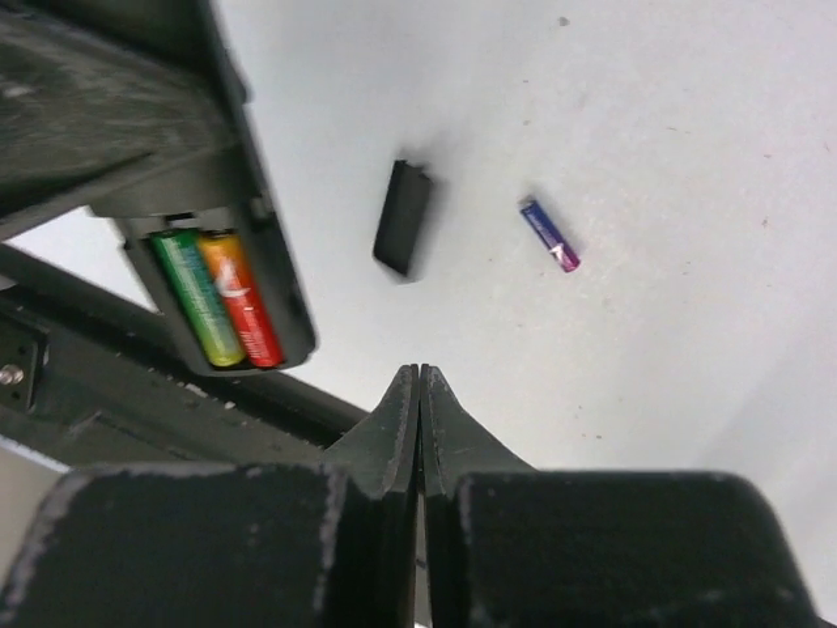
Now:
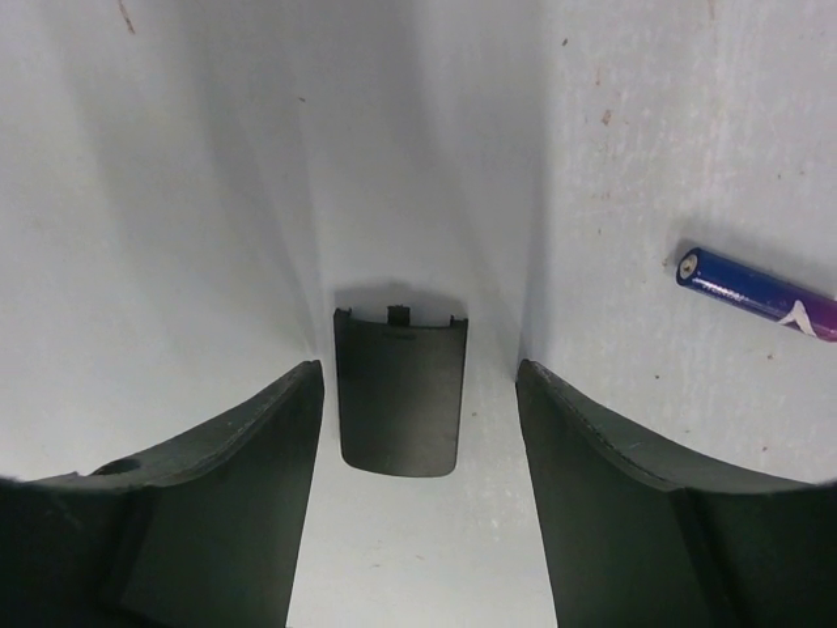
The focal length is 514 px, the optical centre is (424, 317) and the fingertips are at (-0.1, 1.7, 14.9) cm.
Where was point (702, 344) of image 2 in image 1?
[517, 251]
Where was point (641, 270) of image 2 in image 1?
[508, 199]
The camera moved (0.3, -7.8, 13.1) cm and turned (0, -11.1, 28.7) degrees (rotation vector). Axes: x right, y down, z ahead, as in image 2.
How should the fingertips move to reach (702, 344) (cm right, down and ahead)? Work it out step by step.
Same point in image 1: (517, 251)
Lens distortion: small
With the camera's turn undone = (517, 251) rotated by (0, 11.1, -28.7) degrees = (574, 184)
Parallax in y = 184 − 344 = -160 px
Pixels from centre = 184 − 317 = -133 px
Depth = (focal length × move down − pixels from centre × move ahead) ÷ parallax = (514 × (-7.8) − (-133) × 13.1) ÷ (-160) = (-4009.2 − (-1742.3)) ÷ (-160) = -2266.9 ÷ (-160) = 14.2 cm
Right of the camera = (x − centre x) × depth ÷ focal length = (702 − 424) × 14.2 ÷ 514 = 7.7 cm
Down from the camera = (y − centre y) × depth ÷ focal length = (344 − 317) × 14.2 ÷ 514 = 0.7 cm
From the fingertips = (right, down, depth) − fingertips = (7.7, 0.7, 14.2) − (-0.1, 1.7, 14.9) = (7.8, -1.0, -0.7) cm
Would closing now pinch that exact spot? no
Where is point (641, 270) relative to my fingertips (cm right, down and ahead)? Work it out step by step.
Same point in image 1: (508, 199)
Lens distortion: small
With the camera's turn undone = (508, 199) rotated by (0, 11.1, -28.7) degrees = (539, 142)
Parallax in y = 142 − 270 = -128 px
Pixels from centre = 142 − 317 = -175 px
Depth = (focal length × move down − pixels from centre × move ahead) ÷ parallax = (514 × (-7.8) − (-175) × 13.1) ÷ (-128) = (-4009.2 − (-2292.5)) ÷ (-128) = -1716.7 ÷ (-128) = 13.4 cm
Right of the camera = (x − centre x) × depth ÷ focal length = (641 − 424) × 13.4 ÷ 514 = 5.7 cm
Down from the camera = (y − centre y) × depth ÷ focal length = (270 − 317) × 13.4 ÷ 514 = -1.2 cm
From the fingertips = (right, down, depth) − fingertips = (5.7, -1.2, 13.4) − (-0.1, 1.7, 14.9) = (5.8, -2.9, -1.5) cm
Would closing now pinch that exact spot? no
